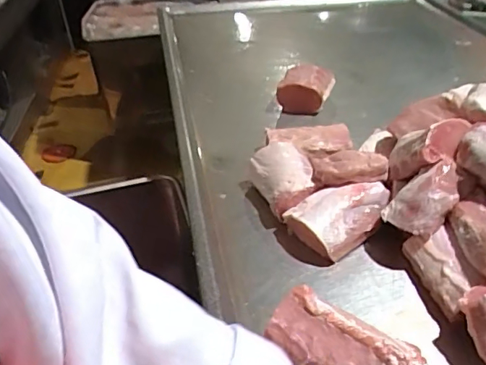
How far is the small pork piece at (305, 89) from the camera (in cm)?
128.1
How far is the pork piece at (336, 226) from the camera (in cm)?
87.0
